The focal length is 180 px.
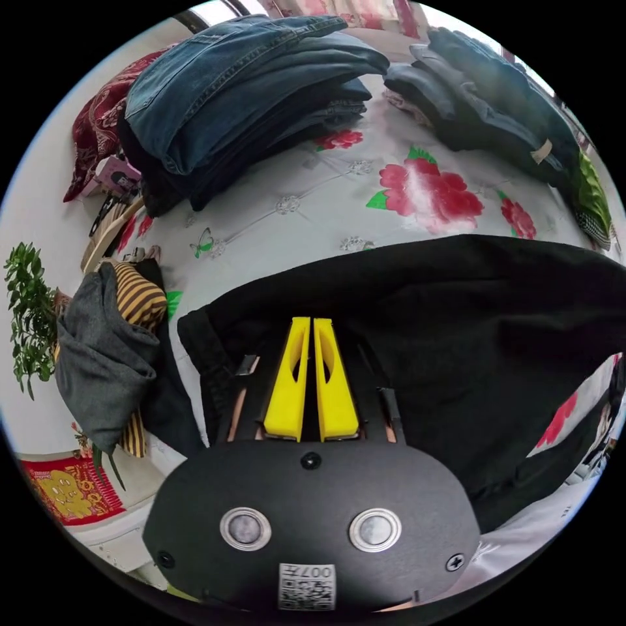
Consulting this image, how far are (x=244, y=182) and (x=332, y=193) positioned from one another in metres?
0.179

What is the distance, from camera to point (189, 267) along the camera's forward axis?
0.277m

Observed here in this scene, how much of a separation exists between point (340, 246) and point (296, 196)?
0.118 meters

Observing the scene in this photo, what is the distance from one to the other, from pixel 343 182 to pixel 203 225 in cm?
26.1

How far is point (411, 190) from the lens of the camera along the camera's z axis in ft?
0.696

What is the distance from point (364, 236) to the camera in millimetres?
220

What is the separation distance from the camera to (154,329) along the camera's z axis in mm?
255

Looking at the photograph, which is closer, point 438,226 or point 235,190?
point 438,226

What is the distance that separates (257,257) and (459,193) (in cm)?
33.4

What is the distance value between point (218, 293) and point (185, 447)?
248 millimetres

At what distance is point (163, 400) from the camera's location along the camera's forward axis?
225mm

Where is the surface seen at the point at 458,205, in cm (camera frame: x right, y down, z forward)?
(21.5, -17.0, 19.4)

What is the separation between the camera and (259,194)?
0.870 ft

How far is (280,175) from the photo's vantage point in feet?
0.861

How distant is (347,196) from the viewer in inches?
9.12

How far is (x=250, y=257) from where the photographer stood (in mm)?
251

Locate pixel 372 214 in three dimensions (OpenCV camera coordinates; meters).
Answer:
(0.078, -0.142, 0.221)

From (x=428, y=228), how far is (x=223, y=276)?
302 mm

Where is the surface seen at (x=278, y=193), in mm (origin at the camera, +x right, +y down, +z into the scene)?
(-61, -203, 257)
